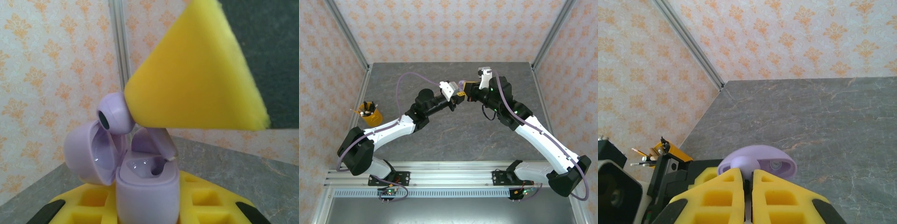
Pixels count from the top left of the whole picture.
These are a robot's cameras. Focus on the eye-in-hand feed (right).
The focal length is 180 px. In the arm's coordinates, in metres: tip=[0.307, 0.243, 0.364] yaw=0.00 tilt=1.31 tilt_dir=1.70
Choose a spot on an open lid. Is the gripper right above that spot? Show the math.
Open lid: at (778, 163)
Where the gripper would land: (749, 178)
Offset right in the picture ≈ 0.012 m
Offset up in the picture ≈ 0.014 m
Picture right, in the arm's axes = (cos(yaw), sin(yaw)) = (cos(0.00), sin(0.00)) = (1.000, 0.000)
Picture up, in the arm's axes = (-sin(yaw), cos(yaw)) = (0.000, 1.000)
Move = offset right * picture right + offset up * picture up = 0.012 * (1.000, 0.000) + 0.014 * (0.000, 1.000) = (0.012, 0.014) m
Target = tip + move = (0.307, 0.243) + (0.012, 0.014) = (0.319, 0.257) m
Length of the move = sqrt(0.012^2 + 0.014^2) = 0.018 m
Lined up (within 0.02 m)? 0.018 < 0.02, so yes
